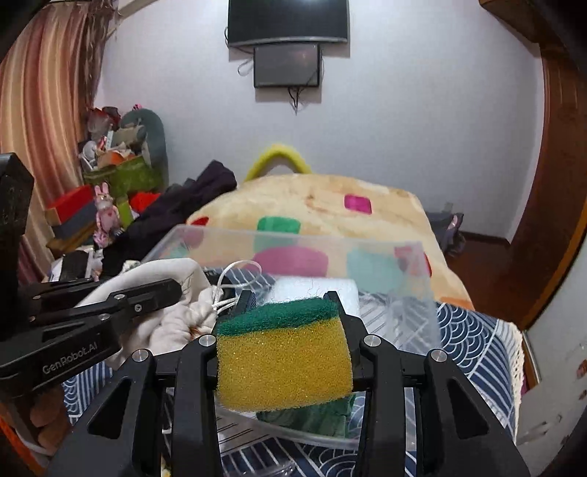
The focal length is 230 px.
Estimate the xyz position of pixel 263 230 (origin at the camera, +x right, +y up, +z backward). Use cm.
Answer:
(-5.5, 3.1, -51.2)

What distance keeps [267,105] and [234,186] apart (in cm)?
80.5

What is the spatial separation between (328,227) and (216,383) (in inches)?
19.40

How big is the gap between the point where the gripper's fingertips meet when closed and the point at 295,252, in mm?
89

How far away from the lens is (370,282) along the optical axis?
8.36 inches

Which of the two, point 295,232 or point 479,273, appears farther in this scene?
point 479,273

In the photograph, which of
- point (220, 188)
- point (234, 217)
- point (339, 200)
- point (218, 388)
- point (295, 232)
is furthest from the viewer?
point (220, 188)

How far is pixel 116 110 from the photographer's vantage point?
1.191 metres

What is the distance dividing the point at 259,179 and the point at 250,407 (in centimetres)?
80.1

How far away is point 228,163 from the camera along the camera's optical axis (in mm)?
1501

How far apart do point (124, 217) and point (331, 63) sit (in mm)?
1397

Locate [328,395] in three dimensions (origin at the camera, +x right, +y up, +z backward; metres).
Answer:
(0.013, -0.049, -0.061)

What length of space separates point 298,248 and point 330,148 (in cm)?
131.1

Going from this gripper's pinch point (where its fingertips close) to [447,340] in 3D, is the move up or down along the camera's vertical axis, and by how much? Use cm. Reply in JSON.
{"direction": "down", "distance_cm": 5.7}

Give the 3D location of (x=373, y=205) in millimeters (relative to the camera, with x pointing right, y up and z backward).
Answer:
(265, 119, -660)

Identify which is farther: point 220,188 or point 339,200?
point 220,188

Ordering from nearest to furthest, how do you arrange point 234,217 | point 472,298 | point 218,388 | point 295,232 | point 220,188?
point 218,388
point 295,232
point 234,217
point 220,188
point 472,298

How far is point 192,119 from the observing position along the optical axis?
133.4 centimetres

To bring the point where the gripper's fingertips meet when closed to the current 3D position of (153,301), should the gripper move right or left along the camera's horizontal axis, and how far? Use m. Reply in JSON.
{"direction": "left", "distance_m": 0.083}

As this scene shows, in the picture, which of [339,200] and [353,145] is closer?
[339,200]

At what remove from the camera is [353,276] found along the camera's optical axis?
21.1 centimetres

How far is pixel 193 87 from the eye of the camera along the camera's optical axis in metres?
1.194

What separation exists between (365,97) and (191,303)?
1.440 meters

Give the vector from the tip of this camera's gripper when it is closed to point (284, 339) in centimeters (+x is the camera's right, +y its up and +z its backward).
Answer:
(-0.2, 0.5, 5.8)

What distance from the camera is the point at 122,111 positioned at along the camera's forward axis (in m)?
1.301

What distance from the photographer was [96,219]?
0.811 m

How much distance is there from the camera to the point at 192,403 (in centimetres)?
4.7
